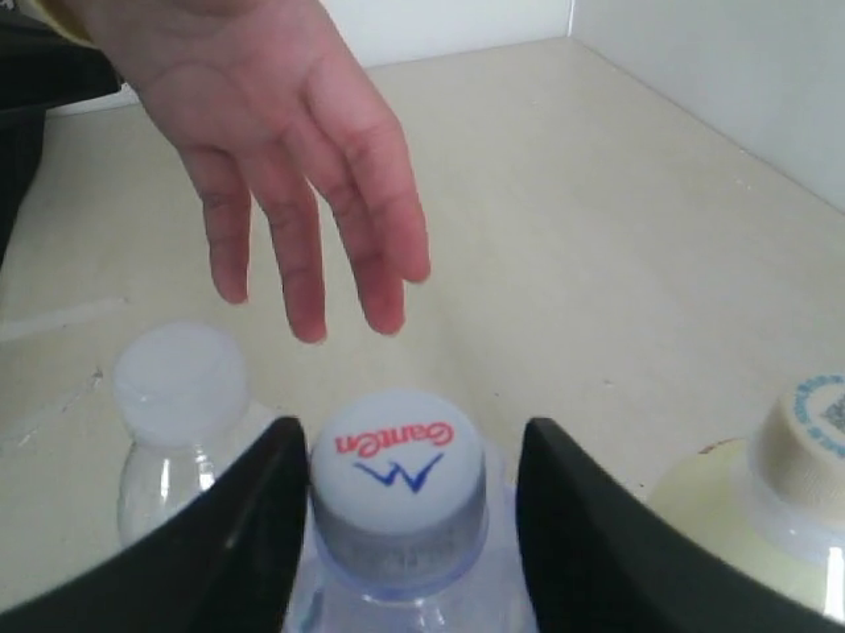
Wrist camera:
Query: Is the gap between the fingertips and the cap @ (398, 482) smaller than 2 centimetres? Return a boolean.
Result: true
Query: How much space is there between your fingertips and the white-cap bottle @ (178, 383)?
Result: Roughly 3.0 inches.
